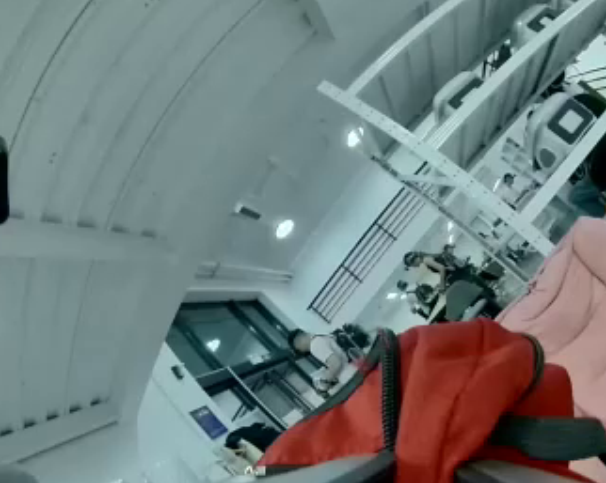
Which is closest to the camera between the point at <162, 327> and the point at <454, 476>? Format: JSON
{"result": "point at <454, 476>"}
Report the depth value at the point at <597, 138>. Measure in meters. Format: JSON
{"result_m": 0.66}
Does the camera see the point at <469, 333> at a greater distance than the point at <198, 307>? Format: JSON
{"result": false}
Let me know the depth of the point at <236, 185>. Measure in meters. Format: JSON
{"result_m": 2.33}
Let me know the depth of the point at <249, 324>. Measure in meters. Format: JSON
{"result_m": 6.15}
How long would a straight line from the point at <454, 476> to the point at <198, 307> be? Measure in meters. Format: JSON
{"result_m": 6.24}
how far is the point at <469, 333> from the point at <236, 185> in real life
Measure in meters. Format: JSON
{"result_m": 2.36}
